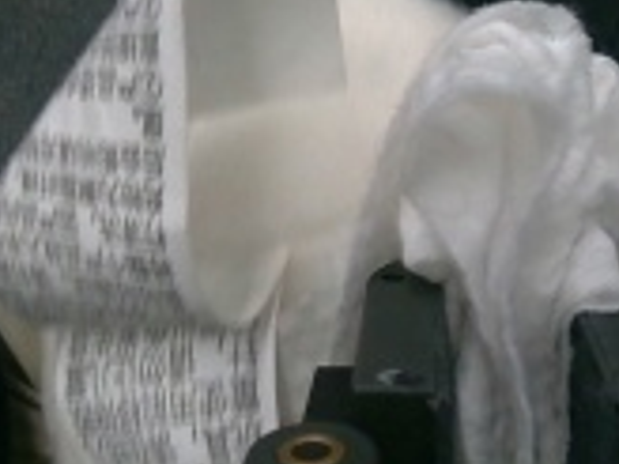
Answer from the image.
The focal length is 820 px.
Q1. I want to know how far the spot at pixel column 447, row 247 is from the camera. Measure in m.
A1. 0.089 m

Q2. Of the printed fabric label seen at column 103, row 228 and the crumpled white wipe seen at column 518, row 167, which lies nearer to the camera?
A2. the crumpled white wipe

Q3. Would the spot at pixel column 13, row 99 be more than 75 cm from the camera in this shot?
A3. yep

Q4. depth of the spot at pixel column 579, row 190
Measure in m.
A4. 0.085 m

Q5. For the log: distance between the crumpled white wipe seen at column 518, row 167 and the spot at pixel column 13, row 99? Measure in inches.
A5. 51.5 in

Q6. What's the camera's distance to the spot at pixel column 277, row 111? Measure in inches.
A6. 4.2 in

